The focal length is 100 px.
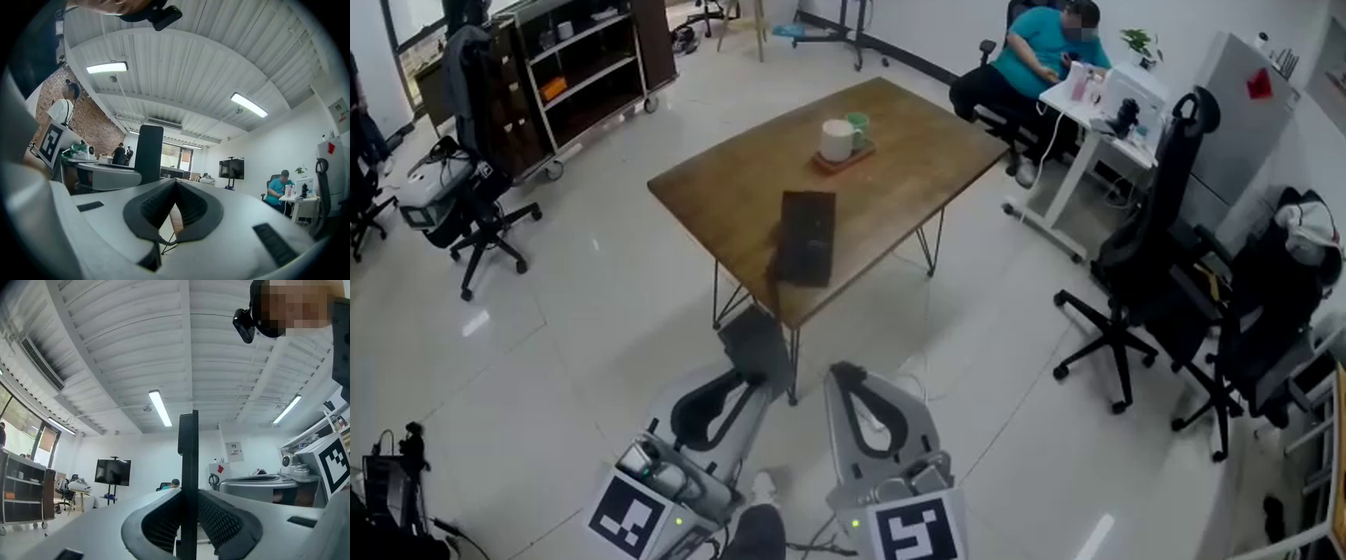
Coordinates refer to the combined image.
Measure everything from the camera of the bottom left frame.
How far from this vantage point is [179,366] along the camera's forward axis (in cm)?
186.7

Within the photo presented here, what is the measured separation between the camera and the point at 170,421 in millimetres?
2652

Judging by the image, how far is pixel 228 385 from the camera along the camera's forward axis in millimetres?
2105

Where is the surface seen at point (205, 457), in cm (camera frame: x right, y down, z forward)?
(89.4, 111.5, 287.3)

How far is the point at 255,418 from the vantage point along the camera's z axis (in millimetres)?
2926

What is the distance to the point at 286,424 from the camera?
2.704 metres

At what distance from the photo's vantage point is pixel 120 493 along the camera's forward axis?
2.653m

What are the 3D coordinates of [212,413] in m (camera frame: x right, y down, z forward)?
(1.082, -0.218, 2.913)

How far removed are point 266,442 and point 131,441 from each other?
4.638 m

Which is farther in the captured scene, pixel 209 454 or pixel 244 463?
pixel 209 454

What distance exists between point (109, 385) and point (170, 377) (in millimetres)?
1383

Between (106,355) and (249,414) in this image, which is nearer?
(106,355)

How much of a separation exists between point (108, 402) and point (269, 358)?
12.548ft

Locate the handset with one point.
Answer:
(189, 458)

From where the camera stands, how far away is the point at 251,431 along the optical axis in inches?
112.58

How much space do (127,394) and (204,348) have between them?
193.5 cm

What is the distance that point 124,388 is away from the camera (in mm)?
2334

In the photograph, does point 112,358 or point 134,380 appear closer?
point 112,358
